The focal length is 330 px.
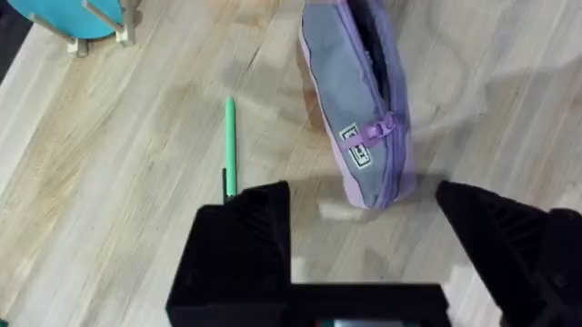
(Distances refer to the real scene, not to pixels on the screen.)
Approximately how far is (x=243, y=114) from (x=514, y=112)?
0.282 m

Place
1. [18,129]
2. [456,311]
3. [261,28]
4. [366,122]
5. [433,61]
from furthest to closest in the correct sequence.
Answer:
[18,129]
[261,28]
[433,61]
[456,311]
[366,122]

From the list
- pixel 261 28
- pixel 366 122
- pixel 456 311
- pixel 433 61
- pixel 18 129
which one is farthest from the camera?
pixel 18 129

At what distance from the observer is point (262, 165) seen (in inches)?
14.46

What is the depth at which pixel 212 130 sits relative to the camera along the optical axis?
15.11 inches

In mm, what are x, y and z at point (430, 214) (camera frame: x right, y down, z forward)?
(142, 48, 331)

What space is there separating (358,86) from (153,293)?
0.309 meters

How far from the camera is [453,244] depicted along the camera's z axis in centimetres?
32.3

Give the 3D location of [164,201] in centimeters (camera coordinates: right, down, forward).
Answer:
(-14.3, 4.0, 38.2)

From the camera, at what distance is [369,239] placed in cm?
33.7

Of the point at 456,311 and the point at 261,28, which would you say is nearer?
the point at 456,311

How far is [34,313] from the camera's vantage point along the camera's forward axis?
0.390 meters

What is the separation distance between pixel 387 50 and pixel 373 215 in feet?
0.532

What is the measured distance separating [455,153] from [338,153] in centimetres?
12.4

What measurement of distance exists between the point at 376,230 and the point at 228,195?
0.526 feet

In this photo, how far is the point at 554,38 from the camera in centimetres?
33.4

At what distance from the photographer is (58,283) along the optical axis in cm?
39.0

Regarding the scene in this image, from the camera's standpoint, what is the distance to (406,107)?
26.5cm

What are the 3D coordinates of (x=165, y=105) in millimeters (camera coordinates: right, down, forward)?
(-147, -74, 399)

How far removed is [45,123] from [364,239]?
0.421m

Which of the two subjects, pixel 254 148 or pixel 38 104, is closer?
pixel 254 148

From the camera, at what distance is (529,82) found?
0.332 m

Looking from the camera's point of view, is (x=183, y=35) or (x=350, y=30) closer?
(x=350, y=30)
